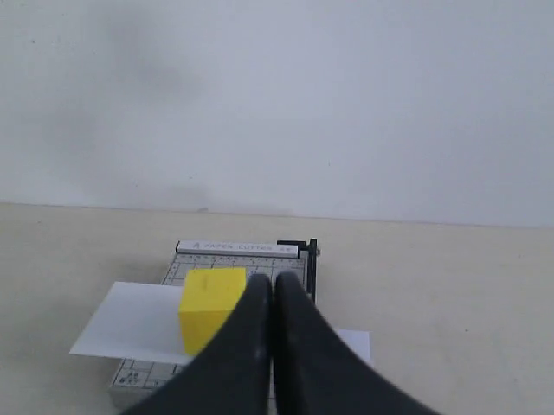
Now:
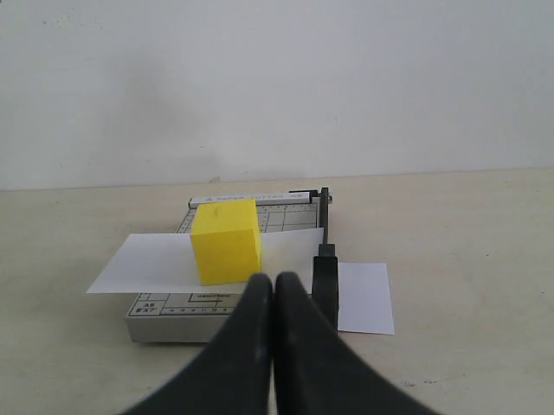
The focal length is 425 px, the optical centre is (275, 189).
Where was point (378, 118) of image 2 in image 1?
[370, 167]
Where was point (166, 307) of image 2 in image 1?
[150, 379]
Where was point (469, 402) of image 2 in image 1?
out of view
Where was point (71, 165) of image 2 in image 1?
[57, 185]
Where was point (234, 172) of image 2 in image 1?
[223, 205]
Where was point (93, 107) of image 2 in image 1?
[83, 132]
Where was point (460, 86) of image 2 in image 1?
[453, 145]
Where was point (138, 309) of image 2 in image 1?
[121, 379]
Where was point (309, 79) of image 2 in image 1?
[305, 125]
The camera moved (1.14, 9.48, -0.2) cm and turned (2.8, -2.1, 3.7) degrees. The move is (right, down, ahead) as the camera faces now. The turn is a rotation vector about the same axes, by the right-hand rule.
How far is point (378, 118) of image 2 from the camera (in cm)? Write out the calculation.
In image 1: (370, 167)
Lens distortion: small
Corrected for the turn = (370, 167) rotated by (-2.8, 2.1, -3.7) degrees = (385, 181)
Parallax in y = 181 - 118 = 63 px
Pixels from centre = 181 - 189 = -8 px
Depth = (focal length * move down - pixels from centre * move ahead) / parallax = (425 * 9.48 - (-8) * (-0.2)) / 63 = (4029 - 1.6) / 63 = 4027.4 / 63 = 63.9 cm
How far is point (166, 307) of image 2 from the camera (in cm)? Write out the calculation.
In image 1: (150, 379)
Lens distortion: small
Corrected for the turn = (150, 379) rotated by (-2.8, 2.1, -3.7) degrees = (177, 410)
Parallax in y = 410 - 307 = 103 px
Pixels from centre = 410 - 189 = 221 px
Depth = (focal length * move down - pixels from centre * move ahead) / parallax = (425 * 9.48 - 221 * (-0.2)) / 103 = (4029 - (-44.2)) / 103 = 4073.2 / 103 = 39.5 cm
